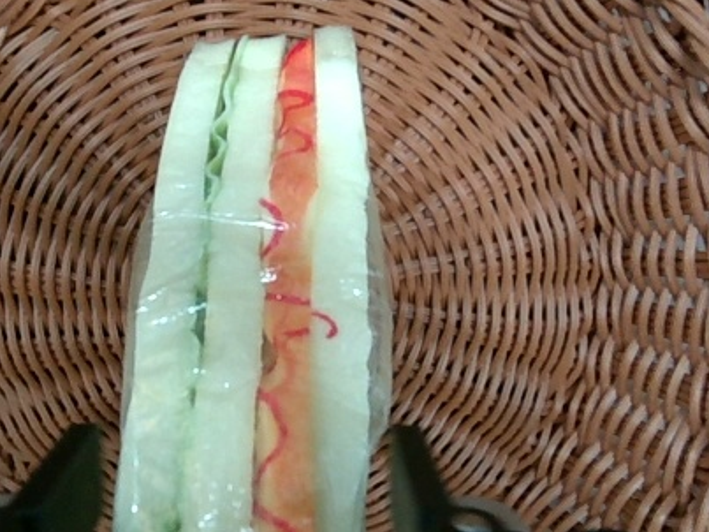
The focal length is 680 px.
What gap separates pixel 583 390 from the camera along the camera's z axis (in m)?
0.234

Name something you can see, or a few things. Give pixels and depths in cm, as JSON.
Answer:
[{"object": "wrapped sandwich", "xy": [263, 310], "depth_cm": 14.0}]

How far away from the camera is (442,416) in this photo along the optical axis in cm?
23.8

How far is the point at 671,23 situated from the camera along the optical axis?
0.566 ft

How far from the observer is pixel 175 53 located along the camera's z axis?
201mm

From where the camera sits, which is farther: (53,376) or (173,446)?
(53,376)

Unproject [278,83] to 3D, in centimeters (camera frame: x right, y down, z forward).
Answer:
(-1.9, -4.6, 17.0)

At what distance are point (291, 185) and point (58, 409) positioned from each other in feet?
0.425

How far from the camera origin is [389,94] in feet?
0.680

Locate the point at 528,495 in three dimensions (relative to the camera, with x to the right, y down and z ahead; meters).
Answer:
(0.058, 0.077, 0.238)

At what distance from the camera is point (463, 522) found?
0.116m

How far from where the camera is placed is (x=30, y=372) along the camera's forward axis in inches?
8.79

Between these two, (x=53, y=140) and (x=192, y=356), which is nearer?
(x=192, y=356)

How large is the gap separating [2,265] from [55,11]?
8.2cm

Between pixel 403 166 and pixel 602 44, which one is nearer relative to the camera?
pixel 602 44

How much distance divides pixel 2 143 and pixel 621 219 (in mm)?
194

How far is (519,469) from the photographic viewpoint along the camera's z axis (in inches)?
9.53

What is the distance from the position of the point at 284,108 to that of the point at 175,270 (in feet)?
0.163
